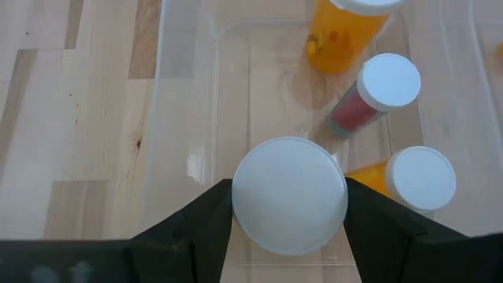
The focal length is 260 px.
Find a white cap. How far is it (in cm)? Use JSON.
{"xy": [288, 181], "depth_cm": 9.4}
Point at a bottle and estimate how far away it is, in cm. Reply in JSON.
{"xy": [385, 90], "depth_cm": 11.0}
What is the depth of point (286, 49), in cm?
18.9
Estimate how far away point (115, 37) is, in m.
0.19
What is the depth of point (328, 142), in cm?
17.3
